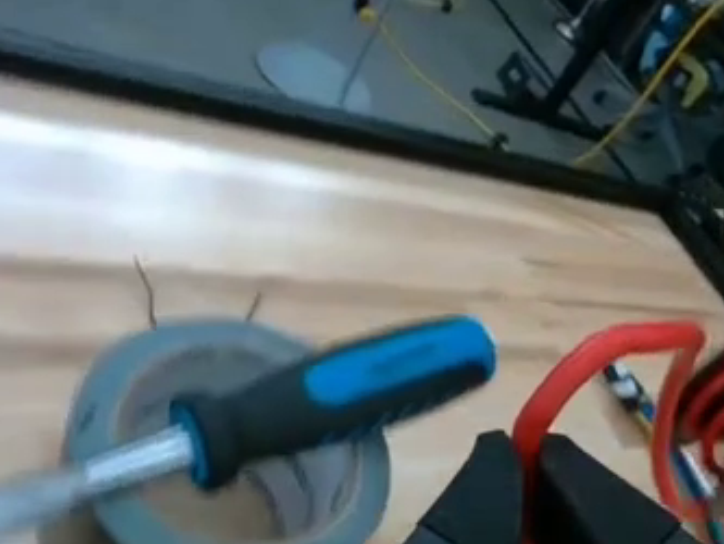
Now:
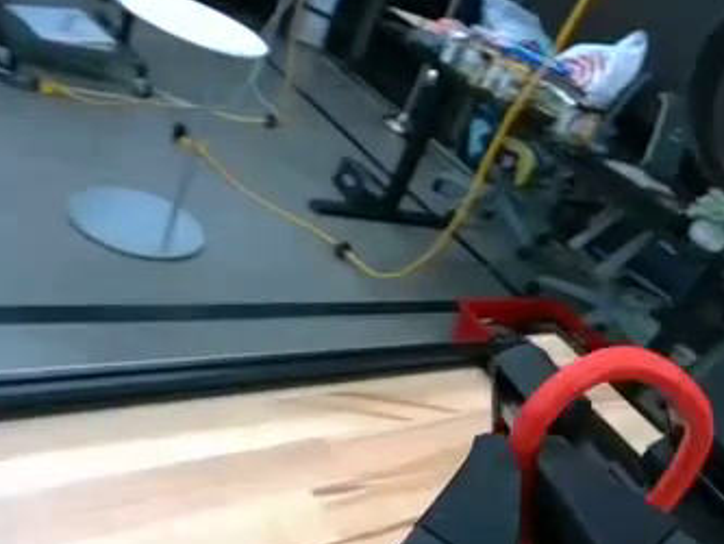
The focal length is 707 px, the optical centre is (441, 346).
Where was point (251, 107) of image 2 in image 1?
out of view
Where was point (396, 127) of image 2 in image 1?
[567, 32]
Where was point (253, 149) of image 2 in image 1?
[427, 30]
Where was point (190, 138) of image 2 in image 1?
[372, 10]
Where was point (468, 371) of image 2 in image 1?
[651, 215]
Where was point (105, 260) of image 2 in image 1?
hidden
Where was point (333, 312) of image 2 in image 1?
hidden
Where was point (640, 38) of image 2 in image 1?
out of view
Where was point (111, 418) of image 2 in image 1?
[375, 162]
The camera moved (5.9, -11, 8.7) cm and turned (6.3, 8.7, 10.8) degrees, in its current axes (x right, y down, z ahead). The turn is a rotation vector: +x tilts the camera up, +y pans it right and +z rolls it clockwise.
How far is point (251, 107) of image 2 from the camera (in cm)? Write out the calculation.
Same point in image 1: out of view, so can't triangulate
Depth ≈ 367.2 cm
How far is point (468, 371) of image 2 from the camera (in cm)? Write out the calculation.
Same point in image 1: (651, 215)
Lens distortion: small
Corrected for the turn = (651, 215) rotated by (-6.3, -8.7, -10.8) degrees = (517, 271)
Disparity in y = 271 - 371 = -100 px
Pixels from centre = 271 - 346 = -75 px
Depth = (focal length × move down - pixels from centre × move ahead) / disparity = (707 × (-11) - (-75) × 8.7) / (-100) = (-7777 - (-652.5)) / (-100) = -7124.5 / (-100) = 71.2 cm
